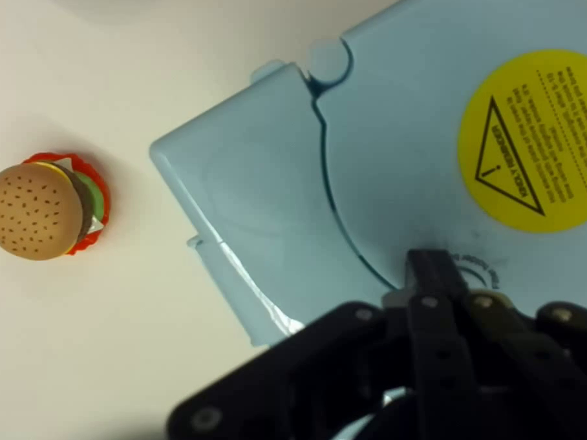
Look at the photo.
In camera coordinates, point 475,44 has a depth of 6 in.
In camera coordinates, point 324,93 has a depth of 6 in.
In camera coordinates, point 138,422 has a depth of 17 in.
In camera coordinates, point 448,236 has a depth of 7 in.
